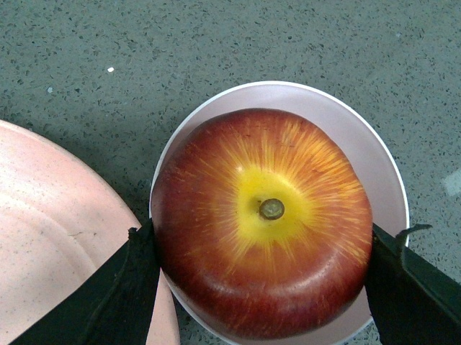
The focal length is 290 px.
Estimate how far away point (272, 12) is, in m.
0.204
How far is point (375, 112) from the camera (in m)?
0.203
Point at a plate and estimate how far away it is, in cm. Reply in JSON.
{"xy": [65, 221], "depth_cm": 13.4}
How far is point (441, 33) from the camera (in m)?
0.236
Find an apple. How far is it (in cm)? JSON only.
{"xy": [261, 210], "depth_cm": 7.9}
